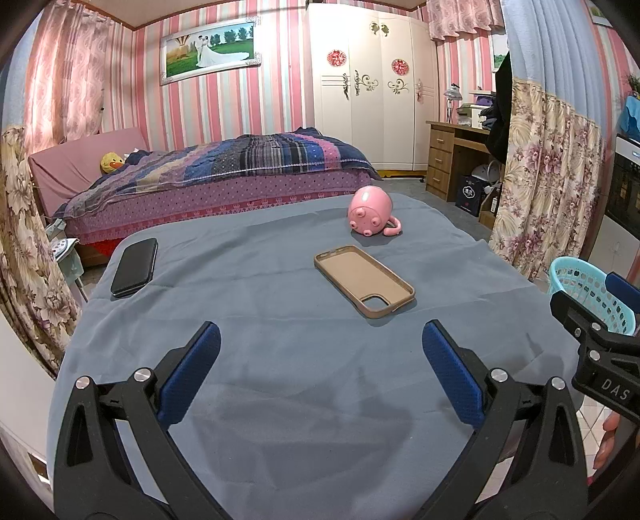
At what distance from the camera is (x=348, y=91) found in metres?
2.211

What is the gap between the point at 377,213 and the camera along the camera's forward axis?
0.407 m

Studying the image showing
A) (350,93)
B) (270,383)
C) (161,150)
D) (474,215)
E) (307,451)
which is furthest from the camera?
(161,150)

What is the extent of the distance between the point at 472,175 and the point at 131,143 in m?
3.736

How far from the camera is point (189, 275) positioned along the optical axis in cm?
34.2

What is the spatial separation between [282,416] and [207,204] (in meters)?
1.236

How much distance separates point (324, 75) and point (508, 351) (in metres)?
2.727

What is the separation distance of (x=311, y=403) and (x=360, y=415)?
4.3cm

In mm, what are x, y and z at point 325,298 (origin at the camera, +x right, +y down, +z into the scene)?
(7, 53, 299)

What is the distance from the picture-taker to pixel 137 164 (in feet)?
6.254

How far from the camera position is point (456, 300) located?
0.279 m

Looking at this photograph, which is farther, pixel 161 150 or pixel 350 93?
pixel 161 150

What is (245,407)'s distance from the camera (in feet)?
0.582

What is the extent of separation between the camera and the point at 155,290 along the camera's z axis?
0.981 feet

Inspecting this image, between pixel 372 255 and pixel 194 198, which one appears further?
pixel 194 198

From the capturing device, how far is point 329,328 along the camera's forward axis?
0.847 ft

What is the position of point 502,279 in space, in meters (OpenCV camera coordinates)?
(0.281, 0.039, 0.305)

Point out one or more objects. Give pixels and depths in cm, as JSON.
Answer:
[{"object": "black phone", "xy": [134, 267], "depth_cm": 34.0}, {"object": "tan phone case", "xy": [364, 281], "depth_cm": 32.2}, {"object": "pink pig-faced mug", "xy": [369, 211], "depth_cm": 40.7}, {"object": "table", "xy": [281, 401], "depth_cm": 18.5}]
